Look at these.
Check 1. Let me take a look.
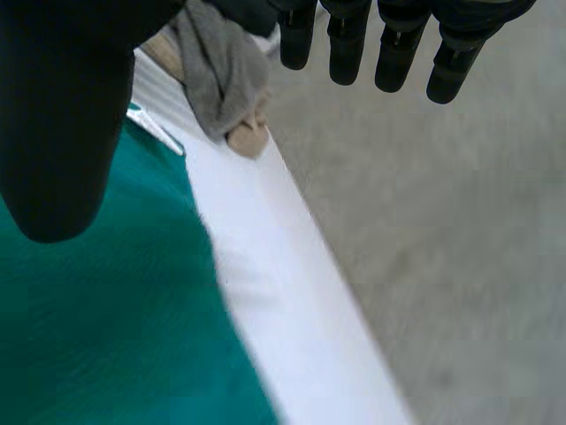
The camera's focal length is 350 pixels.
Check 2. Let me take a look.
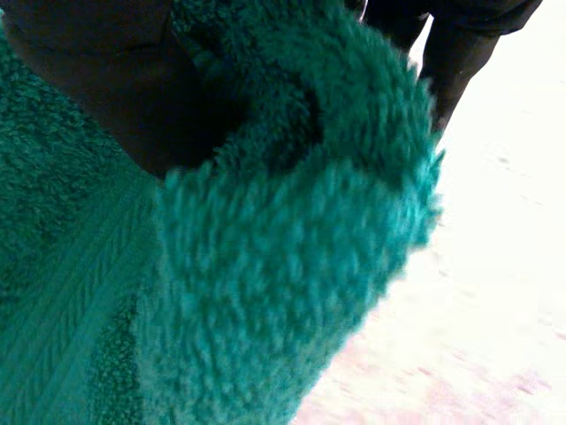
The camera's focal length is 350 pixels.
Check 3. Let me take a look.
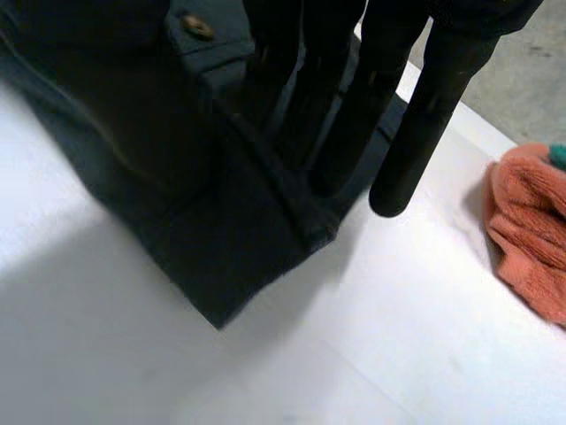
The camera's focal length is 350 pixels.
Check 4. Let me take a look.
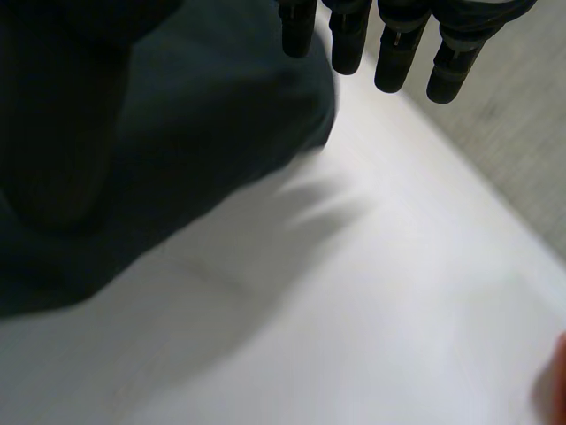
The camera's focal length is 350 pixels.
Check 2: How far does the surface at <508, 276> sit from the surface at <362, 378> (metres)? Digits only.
0.284
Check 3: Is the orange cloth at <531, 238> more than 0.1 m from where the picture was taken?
Yes
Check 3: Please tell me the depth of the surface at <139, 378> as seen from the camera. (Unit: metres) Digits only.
0.099
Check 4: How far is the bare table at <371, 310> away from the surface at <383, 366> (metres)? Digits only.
0.032
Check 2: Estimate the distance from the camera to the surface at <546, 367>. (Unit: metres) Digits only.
0.500
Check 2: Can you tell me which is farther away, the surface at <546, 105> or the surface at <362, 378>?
surface at <546, 105>
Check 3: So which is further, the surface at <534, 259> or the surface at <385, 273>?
surface at <534, 259>
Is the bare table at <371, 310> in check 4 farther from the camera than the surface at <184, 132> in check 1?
No
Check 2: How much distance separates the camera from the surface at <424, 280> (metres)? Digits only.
0.516
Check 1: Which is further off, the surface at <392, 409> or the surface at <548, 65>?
surface at <548, 65>
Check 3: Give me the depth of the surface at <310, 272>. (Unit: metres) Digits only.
0.156
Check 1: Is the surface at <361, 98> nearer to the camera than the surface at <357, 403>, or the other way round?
surface at <357, 403>
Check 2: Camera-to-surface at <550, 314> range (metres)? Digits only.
0.526
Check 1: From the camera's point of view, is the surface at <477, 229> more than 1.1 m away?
No
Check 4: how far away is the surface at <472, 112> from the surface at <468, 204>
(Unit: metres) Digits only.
0.188
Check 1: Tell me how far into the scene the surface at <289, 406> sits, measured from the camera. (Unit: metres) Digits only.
0.278
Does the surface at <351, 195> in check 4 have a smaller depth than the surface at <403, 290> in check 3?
No
